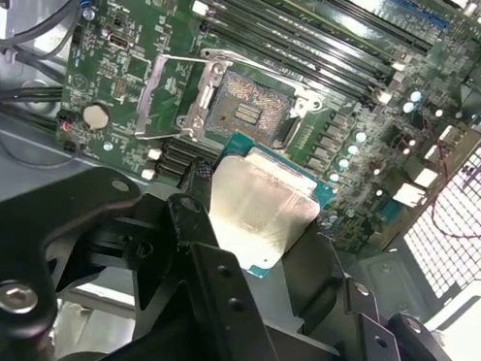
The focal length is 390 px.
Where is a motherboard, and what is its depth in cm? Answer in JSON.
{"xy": [349, 86], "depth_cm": 29.6}
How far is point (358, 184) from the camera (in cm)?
34.6
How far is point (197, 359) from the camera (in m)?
0.072
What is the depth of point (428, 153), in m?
0.311
